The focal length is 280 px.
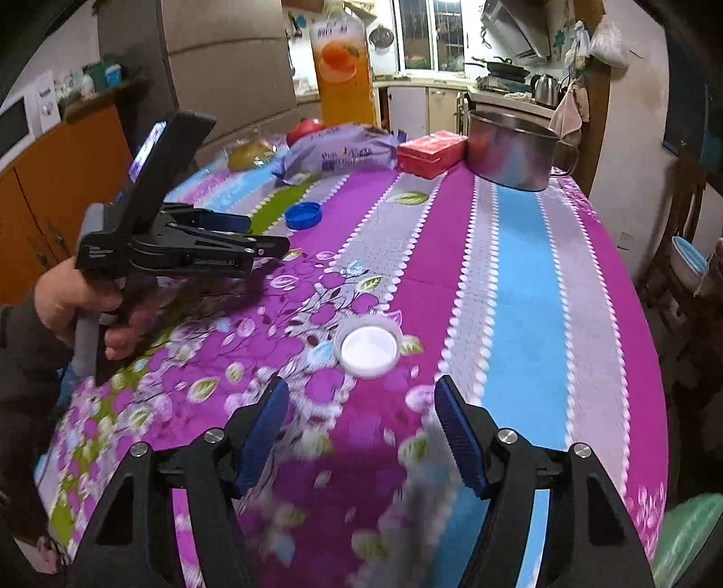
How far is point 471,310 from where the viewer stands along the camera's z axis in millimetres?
186

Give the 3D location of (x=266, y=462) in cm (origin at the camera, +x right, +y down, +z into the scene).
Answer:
(-5.1, 8.3, 12.9)

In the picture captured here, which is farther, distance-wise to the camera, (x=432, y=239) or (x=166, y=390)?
(x=432, y=239)

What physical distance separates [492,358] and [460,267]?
85 millimetres

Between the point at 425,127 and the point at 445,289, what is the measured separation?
9.357 feet

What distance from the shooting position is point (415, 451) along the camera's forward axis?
0.13 m

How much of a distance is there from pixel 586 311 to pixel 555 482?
17.5cm

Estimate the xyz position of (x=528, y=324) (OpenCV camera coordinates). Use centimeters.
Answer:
(12.0, 1.1, 17.3)

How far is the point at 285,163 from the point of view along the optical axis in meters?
0.34

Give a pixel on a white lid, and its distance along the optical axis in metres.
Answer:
(368, 348), 0.173 metres

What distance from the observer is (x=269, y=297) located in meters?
0.21

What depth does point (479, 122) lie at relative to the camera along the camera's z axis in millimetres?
291

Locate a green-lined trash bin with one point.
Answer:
(687, 533)

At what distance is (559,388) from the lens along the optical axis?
0.14 metres

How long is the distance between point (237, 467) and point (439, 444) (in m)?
0.10

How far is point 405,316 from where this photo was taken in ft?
0.61

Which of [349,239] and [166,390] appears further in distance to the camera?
[349,239]

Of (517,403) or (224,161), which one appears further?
(224,161)

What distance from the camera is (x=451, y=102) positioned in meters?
2.02
